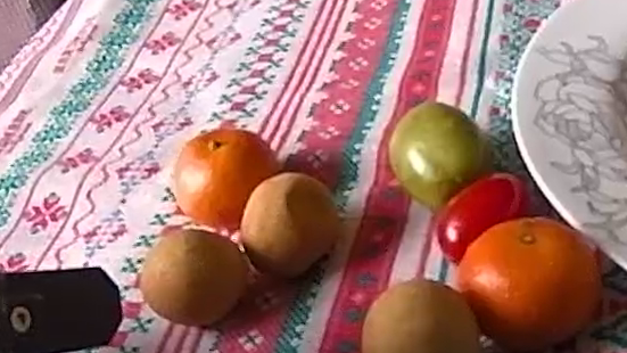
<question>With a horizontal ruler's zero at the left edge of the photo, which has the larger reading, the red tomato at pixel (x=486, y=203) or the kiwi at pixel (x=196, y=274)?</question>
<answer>The red tomato.</answer>
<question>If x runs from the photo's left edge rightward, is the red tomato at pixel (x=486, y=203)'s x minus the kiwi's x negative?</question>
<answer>No.</answer>
